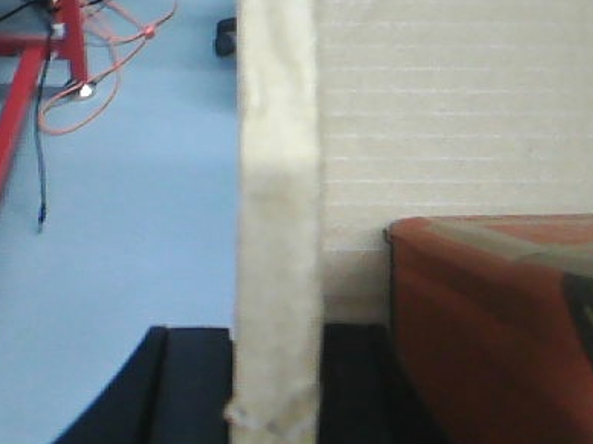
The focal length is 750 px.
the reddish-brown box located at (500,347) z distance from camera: 16 centimeters
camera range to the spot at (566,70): 26 centimeters
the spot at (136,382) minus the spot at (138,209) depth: -151 centimeters
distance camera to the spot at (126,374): 10 centimeters
